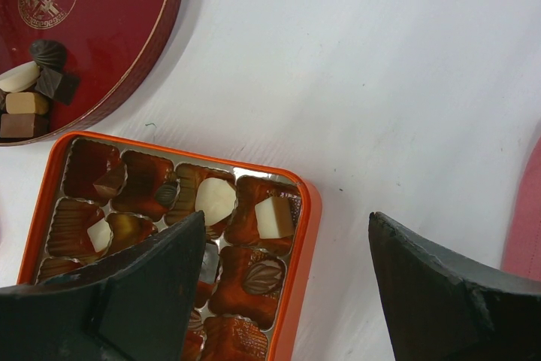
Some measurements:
**Measuring sideways from the red plate at (112,33), which edge of the frame, right or left, could a ruler reach only in the longest distance?**
right

**Does the red plate at (112,33) appear somewhere other than right of the photo's centre?**
yes

